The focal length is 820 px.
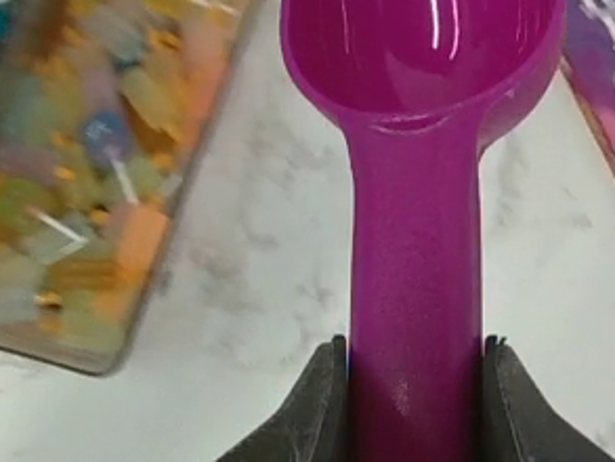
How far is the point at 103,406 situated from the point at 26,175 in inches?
4.19

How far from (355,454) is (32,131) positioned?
0.283 meters

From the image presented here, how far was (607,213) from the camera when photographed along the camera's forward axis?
436mm

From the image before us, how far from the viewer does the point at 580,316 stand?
16.88 inches

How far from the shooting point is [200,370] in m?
0.390

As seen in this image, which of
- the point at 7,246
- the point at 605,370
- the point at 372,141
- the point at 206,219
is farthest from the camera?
the point at 605,370

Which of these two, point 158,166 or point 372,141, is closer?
point 372,141

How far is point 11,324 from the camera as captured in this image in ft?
1.195

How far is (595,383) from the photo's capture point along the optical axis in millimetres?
427

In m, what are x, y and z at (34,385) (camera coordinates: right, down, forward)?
(-0.117, 0.068, 0.377)

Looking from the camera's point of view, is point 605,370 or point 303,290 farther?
point 605,370

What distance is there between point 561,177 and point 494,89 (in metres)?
0.306

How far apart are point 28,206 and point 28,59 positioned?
6.3 centimetres

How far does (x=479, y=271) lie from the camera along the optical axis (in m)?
0.139

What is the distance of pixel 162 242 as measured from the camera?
379 mm

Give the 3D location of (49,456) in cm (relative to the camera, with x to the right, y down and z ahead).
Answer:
(-11.1, 9.9, 37.6)

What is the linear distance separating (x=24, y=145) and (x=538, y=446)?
319 millimetres

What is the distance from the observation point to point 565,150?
17.11 inches

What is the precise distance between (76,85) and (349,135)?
252 mm

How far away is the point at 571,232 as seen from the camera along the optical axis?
1.415 ft

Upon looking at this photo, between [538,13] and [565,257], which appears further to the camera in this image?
[565,257]

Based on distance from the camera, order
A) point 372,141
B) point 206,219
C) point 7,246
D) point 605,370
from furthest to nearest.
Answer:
point 605,370 → point 206,219 → point 7,246 → point 372,141

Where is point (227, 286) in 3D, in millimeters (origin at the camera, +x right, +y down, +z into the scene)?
(-36, 26, 396)
